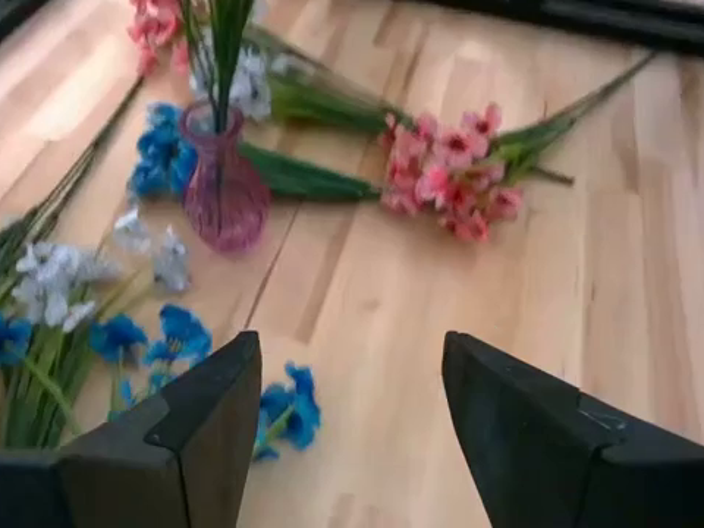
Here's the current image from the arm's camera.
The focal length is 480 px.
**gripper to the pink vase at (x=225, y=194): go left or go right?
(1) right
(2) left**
2

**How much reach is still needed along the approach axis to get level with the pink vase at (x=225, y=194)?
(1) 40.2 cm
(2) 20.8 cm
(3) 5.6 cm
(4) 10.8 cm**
2

